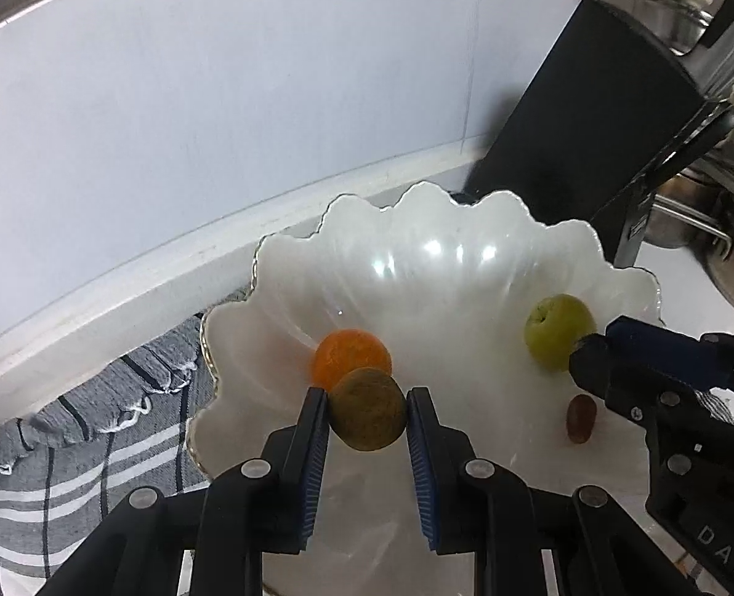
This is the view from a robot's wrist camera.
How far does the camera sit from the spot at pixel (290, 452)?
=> 0.086 m
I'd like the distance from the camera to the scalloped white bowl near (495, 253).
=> 0.264 m
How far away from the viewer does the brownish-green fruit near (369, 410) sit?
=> 0.107 m
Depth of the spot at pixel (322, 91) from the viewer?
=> 0.234 m
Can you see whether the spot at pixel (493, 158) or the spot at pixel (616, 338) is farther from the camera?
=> the spot at pixel (493, 158)
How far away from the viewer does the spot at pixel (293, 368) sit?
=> 0.207 m
